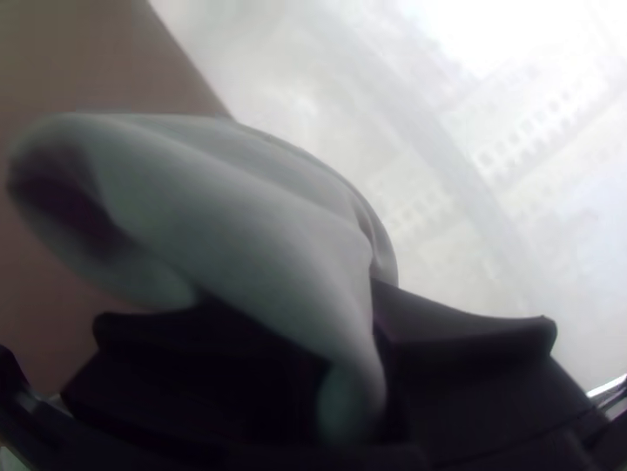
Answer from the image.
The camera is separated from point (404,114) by 0.536 metres.
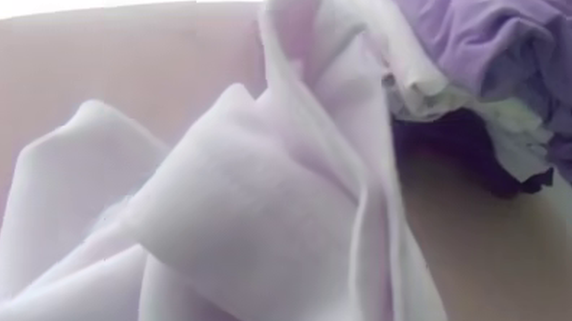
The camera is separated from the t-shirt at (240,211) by 0.114 metres.
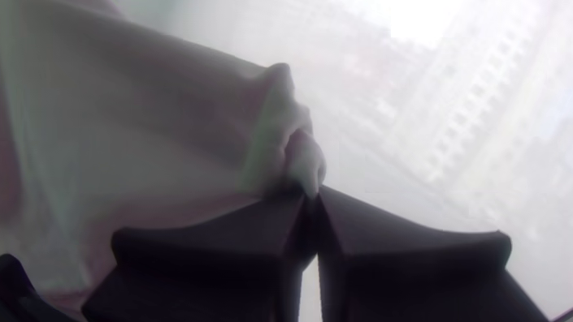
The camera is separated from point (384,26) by 0.392 metres.
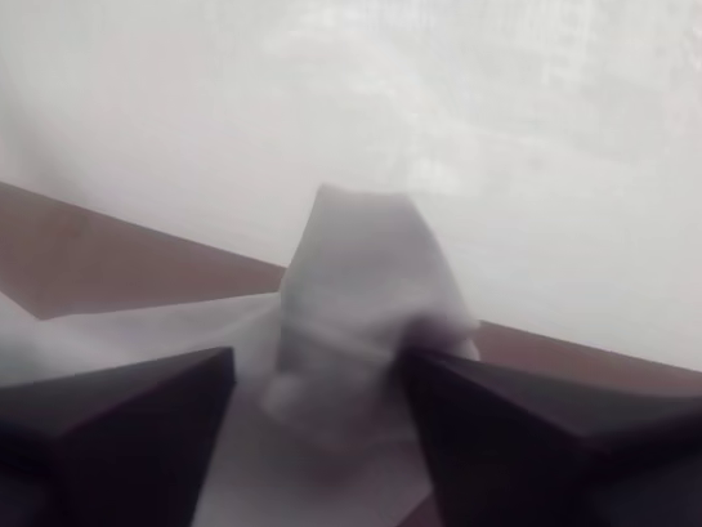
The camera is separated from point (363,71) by 0.281 metres.
